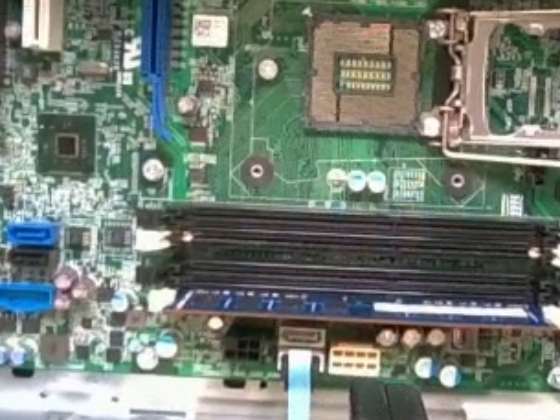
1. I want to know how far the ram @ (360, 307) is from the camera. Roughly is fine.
~10 inches
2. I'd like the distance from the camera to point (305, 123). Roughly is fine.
~11 inches
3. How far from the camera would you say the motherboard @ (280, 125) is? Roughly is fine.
~11 inches
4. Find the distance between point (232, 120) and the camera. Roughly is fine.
~11 inches
